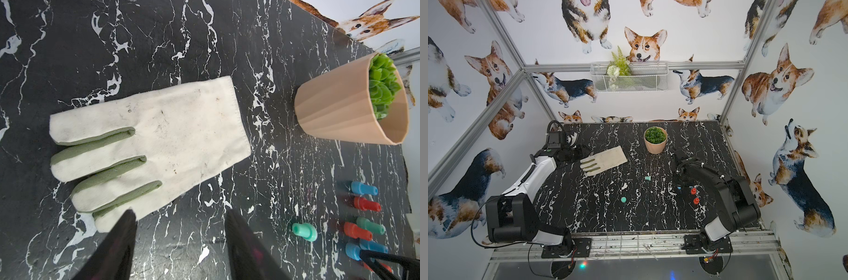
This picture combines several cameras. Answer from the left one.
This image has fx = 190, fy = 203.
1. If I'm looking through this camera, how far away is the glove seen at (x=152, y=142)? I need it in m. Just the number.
0.234
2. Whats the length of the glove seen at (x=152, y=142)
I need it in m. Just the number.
0.257
